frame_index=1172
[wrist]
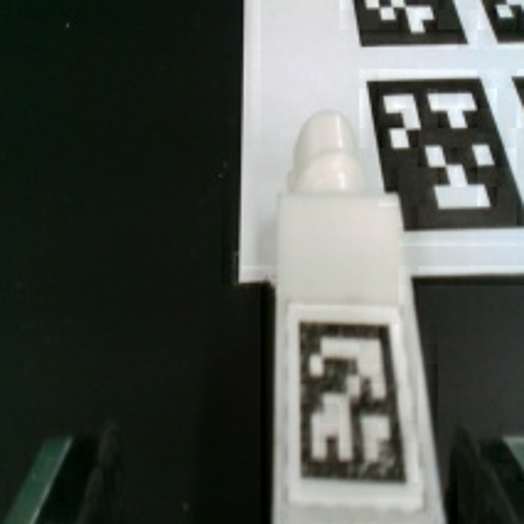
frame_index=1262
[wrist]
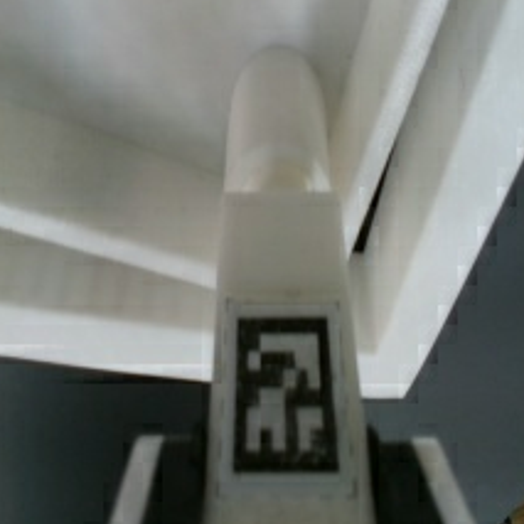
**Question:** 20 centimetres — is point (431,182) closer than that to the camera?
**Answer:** Yes

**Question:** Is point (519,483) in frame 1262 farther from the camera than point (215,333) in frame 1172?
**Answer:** Yes

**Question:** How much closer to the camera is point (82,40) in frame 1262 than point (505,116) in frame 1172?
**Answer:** 2.9 centimetres

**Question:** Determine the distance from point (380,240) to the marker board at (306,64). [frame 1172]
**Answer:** ~9.0 centimetres

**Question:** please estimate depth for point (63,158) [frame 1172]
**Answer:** ~15.0 centimetres

